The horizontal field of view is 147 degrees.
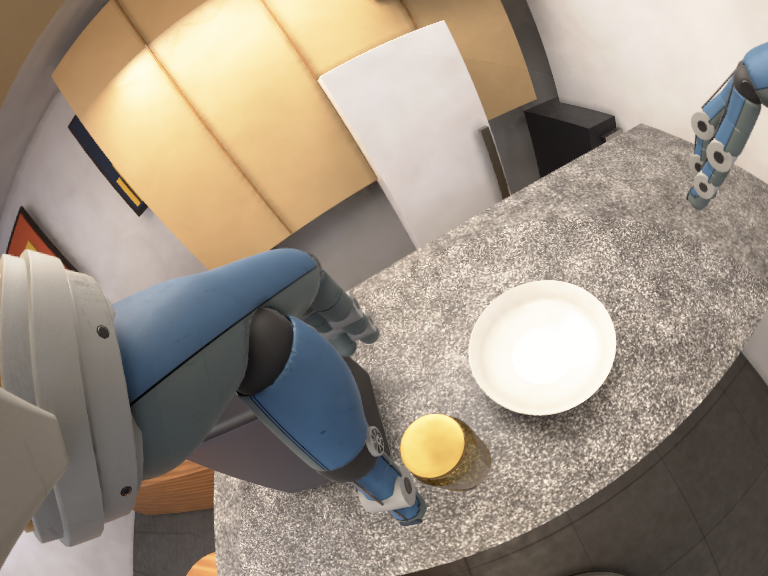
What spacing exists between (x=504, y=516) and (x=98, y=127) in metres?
1.929

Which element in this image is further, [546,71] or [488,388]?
[546,71]

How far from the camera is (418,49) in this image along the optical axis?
809mm

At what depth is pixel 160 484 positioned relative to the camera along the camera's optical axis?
1.212m

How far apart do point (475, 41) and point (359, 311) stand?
1472mm

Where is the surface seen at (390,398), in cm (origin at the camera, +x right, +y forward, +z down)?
(1.3, 58.2, 22.6)

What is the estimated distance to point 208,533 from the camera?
1.437 metres

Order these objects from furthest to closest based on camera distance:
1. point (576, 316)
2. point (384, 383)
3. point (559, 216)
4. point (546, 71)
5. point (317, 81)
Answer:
point (546, 71) → point (317, 81) → point (559, 216) → point (384, 383) → point (576, 316)

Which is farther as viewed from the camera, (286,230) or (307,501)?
(286,230)

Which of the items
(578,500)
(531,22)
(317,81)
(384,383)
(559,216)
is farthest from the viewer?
(531,22)

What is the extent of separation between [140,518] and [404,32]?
15.053ft

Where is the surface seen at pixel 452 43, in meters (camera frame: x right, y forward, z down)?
(0.248, 0.809, -0.886)

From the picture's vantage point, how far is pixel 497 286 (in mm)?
637

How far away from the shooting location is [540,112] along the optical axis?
1.337m

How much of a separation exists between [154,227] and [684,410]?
7.817ft

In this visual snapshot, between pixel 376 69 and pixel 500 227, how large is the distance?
0.680m

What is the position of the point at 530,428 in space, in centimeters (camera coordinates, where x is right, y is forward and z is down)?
(24.0, 41.1, 23.0)

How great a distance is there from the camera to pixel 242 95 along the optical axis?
0.974 metres

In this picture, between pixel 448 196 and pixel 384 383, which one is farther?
pixel 448 196

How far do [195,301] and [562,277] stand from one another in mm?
652

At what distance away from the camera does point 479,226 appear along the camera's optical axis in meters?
0.798

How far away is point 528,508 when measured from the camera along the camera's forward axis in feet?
1.069

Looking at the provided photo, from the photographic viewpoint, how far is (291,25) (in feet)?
2.763
